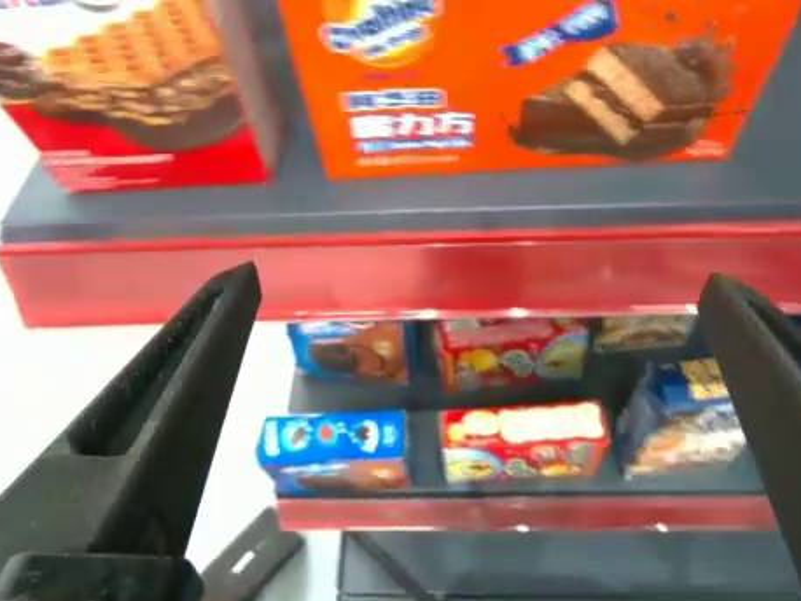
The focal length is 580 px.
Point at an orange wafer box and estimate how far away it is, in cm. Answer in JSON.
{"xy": [530, 79], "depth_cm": 21.2}
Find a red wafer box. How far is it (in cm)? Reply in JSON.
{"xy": [119, 88], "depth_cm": 21.3}
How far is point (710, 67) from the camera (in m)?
0.21
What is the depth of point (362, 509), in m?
0.57
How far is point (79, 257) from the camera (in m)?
0.25
